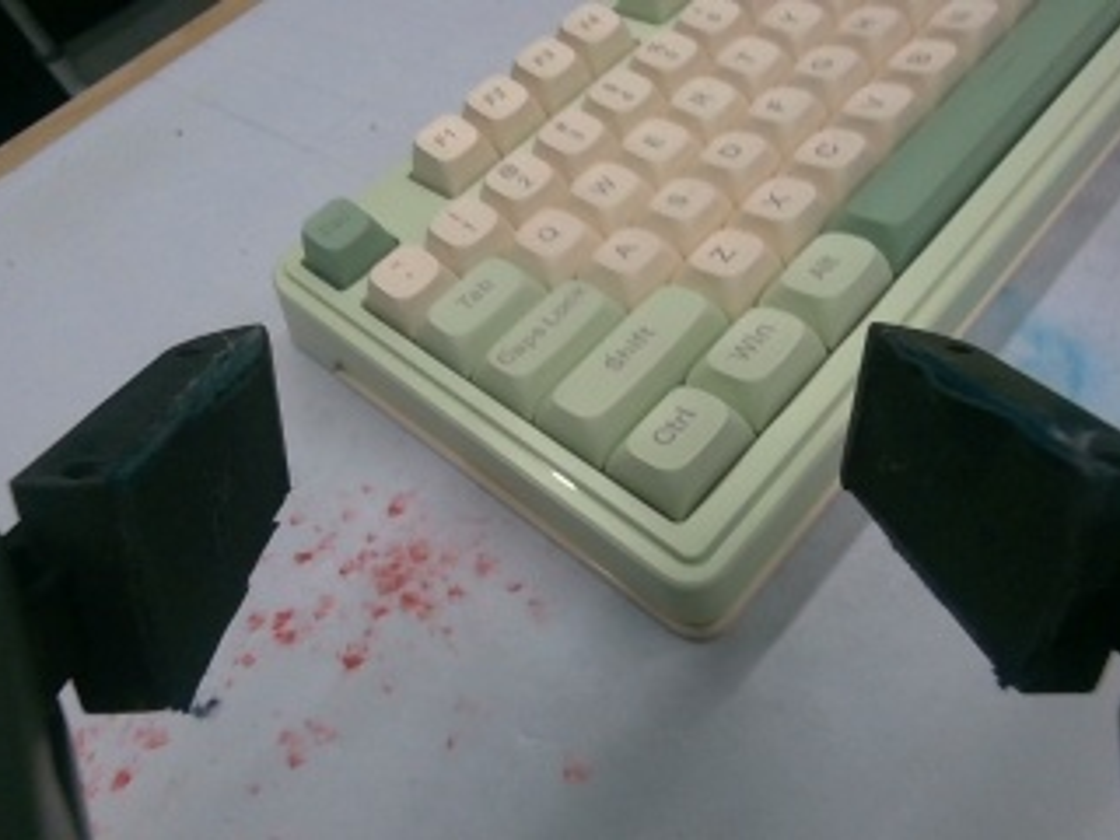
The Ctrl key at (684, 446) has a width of 2.2 centimeters.
